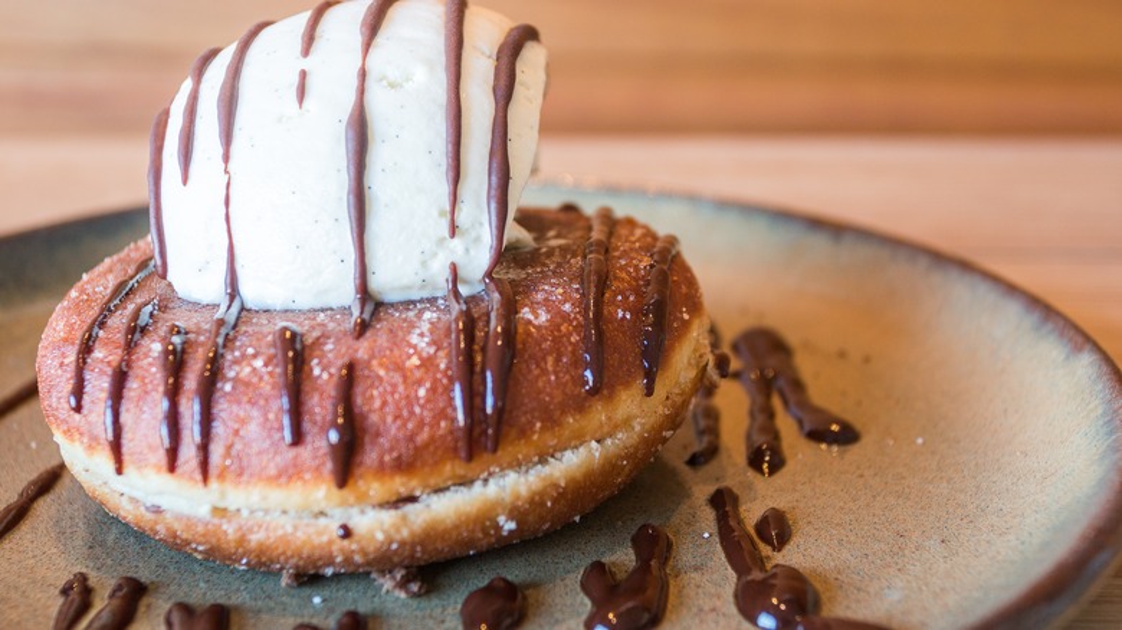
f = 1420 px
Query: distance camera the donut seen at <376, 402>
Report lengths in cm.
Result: 19.7 cm.
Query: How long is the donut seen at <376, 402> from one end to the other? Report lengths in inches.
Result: 3.7 in.
